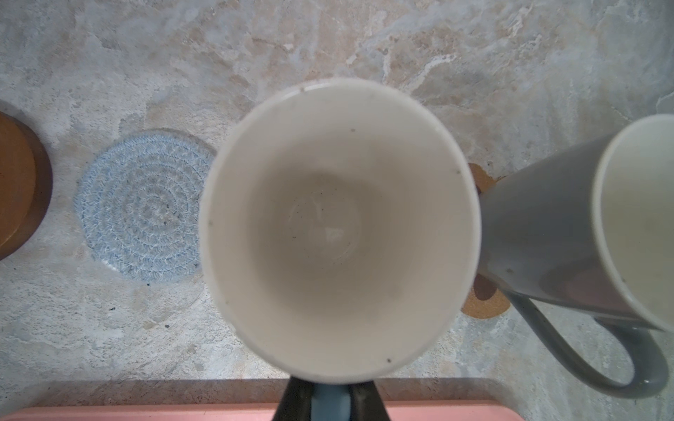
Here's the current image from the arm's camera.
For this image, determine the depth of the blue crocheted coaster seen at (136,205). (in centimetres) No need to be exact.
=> 18
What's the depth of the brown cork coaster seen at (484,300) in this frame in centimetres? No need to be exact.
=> 19
